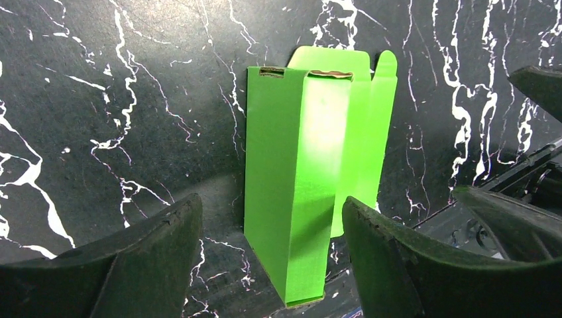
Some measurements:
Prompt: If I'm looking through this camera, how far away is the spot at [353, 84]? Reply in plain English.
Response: The distance from the camera to the spot at [353, 84] is 22 centimetres.

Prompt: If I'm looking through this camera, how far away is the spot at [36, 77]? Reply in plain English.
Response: The distance from the camera to the spot at [36, 77] is 15 centimetres.

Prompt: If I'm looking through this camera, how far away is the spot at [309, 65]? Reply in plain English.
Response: The distance from the camera to the spot at [309, 65] is 20 centimetres.

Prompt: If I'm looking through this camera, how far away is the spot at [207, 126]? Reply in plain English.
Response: The distance from the camera to the spot at [207, 126] is 19 centimetres.

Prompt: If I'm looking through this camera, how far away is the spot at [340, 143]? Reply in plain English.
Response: The distance from the camera to the spot at [340, 143] is 14 centimetres.

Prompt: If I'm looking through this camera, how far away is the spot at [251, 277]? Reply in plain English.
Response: The distance from the camera to the spot at [251, 277] is 25 centimetres.

